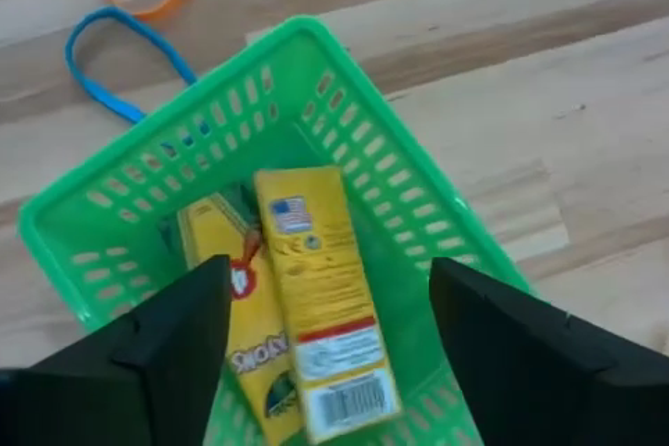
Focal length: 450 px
From the hand camera's perspective, the small green basket at pixel 258,128 is offset from the gripper centerline by 2.0 centimetres up.
Ignoring sideways offset, the small green basket at pixel 258,128 is ahead of the fingertips along the gripper's axis by 8.6 centimetres.
I need to move sideways to line up with the small green basket at pixel 258,128, and the move is 2.2 centimetres left.
